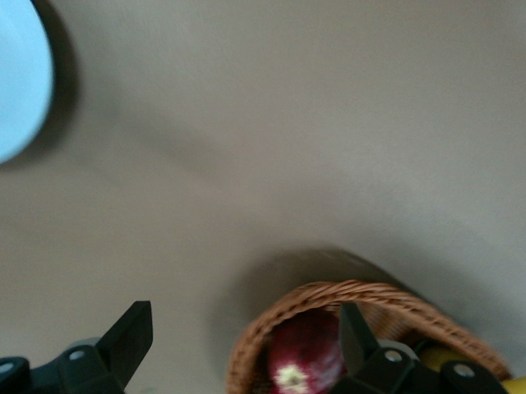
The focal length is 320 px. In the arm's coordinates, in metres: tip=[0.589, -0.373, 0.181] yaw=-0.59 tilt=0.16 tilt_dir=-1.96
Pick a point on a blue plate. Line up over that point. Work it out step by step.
Blue plate: pixel (26, 63)
Where the gripper would land: (250, 217)
Error right in the image ≈ -0.198 m
Error up in the image ≈ 0.155 m
Image right, in the arm's axes = (cos(yaw), sin(yaw)) = (cos(-0.59), sin(-0.59)) = (0.831, -0.556)
Image up, in the arm's axes = (-sin(yaw), cos(yaw)) = (0.556, 0.831)
Move = error right × image right + error up × image up = -0.198 × (0.831, -0.556) + 0.155 × (0.556, 0.831) = (-0.078, 0.239) m
New position = tip + move = (0.589, -0.373) + (-0.078, 0.239) = (0.511, -0.134) m
Length of the move = √((-0.078)² + 0.239²) = 0.251 m
Lined up already (within 0.02 m)? 0.251 ≥ 0.02, so no
